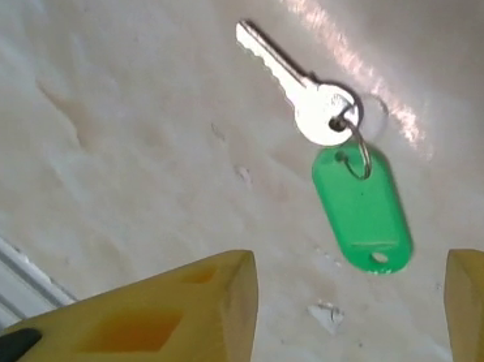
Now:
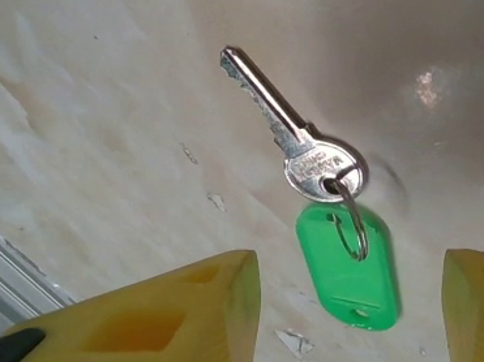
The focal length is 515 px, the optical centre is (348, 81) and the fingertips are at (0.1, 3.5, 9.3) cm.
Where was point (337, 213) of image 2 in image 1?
[344, 151]
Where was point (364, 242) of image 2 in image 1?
[368, 163]
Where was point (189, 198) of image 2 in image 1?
[219, 177]
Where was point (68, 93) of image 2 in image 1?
[113, 99]
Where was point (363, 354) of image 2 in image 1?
[389, 310]
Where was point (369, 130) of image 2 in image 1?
[362, 68]
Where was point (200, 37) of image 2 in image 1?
[219, 18]
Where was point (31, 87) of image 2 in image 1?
[82, 102]
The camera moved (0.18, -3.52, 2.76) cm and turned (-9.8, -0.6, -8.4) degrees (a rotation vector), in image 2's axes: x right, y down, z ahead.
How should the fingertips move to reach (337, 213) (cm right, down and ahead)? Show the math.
Match in image 1: (344, 151)
Lens distortion: small
With the camera's turn undone = (344, 151) rotated by (9.8, 0.6, 8.4) degrees = (346, 62)
Shift in y = 62 - 213 = -151 px
Pixels from centre = 62 - 81 = -19 px
Depth = (focal length * move down - pixels from centre * move ahead) / shift = (515 * (-3.52) - (-19) * 2.76) / (-151) = (-1812.8 - (-52.44)) / (-151) = -1760.36 / (-151) = 11.7 cm
Right of the camera = (x - centre x) * depth / focal length = (337 - 348) * 11.7 / 515 = -0.2 cm
Down from the camera = (y - centre y) * depth / focal length = (213 - 81) * 11.7 / 515 = 3.0 cm
From the fingertips = (right, down, depth) - fingertips = (-0.2, 3.0, 11.7) - (0.1, 3.5, 9.3) = (-0.3, -0.5, 2.4) cm
Between the fingers? no
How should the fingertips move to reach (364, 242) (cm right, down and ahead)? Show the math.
Match in image 1: (368, 163)
Lens distortion: small
With the camera's turn undone = (368, 163) rotated by (9.8, 0.6, 8.4) degrees = (367, 77)
Shift in y = 77 - 242 = -165 px
Pixels from centre = 77 - 81 = -4 px
Depth = (focal length * move down - pixels from centre * move ahead) / shift = (515 * (-3.52) - (-4) * 2.76) / (-165) = (-1812.8 - (-11.04)) / (-165) = -1801.76 / (-165) = 10.9 cm
Right of the camera = (x - centre x) * depth / focal length = (364 - 348) * 10.9 / 515 = 0.3 cm
Down from the camera = (y - centre y) * depth / focal length = (242 - 81) * 10.9 / 515 = 3.4 cm
From the fingertips = (right, down, depth) - fingertips = (0.3, 3.4, 10.9) - (0.1, 3.5, 9.3) = (0.2, -0.1, 1.6) cm
Between the fingers? maybe
